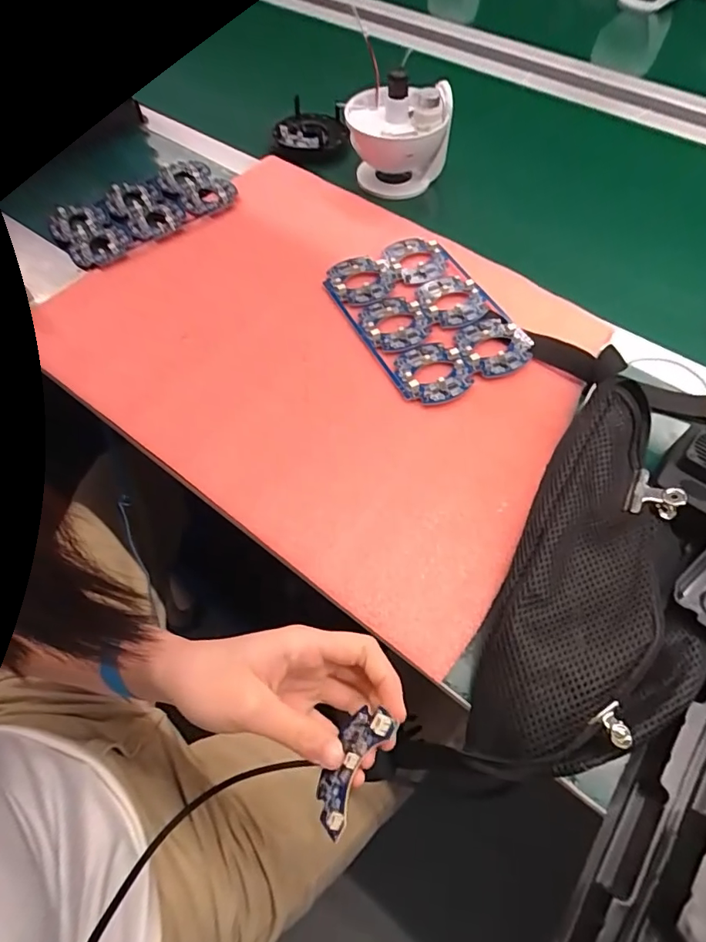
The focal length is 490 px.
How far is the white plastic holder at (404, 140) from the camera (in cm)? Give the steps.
Opposite edges: (387, 84), (387, 200)
Real size ≈ 14.1 cm
Size in pixels = 200 − 84 = 116 px
Depth = focal length × real size ÷ size in pixels = 490 × 14.1 ÷ 116 = 59.6 cm
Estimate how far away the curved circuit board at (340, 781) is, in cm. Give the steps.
Opposite edges: (381, 708), (320, 821)
Real size ≈ 6.9 cm
Size in pixels = √((381 − 320)² + (821 − 708)²) = 128 px
Depth = focal length × real size ÷ size in pixels = 490 × 6.9 ÷ 128 = 26.4 cm
